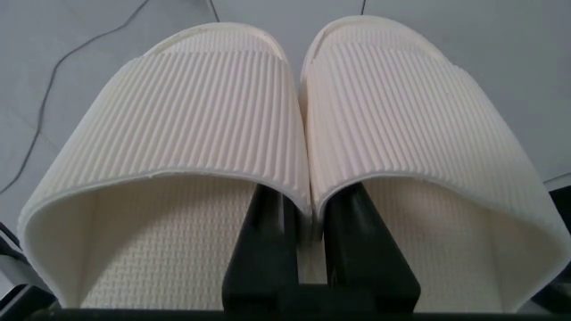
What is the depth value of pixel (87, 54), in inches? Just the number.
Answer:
39.4
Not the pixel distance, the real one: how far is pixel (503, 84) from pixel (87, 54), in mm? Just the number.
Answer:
1180
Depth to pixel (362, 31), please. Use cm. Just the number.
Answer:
17.8
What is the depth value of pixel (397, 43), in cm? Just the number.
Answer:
17.1
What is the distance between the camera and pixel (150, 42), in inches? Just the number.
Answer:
39.0
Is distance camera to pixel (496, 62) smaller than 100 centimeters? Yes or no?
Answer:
yes
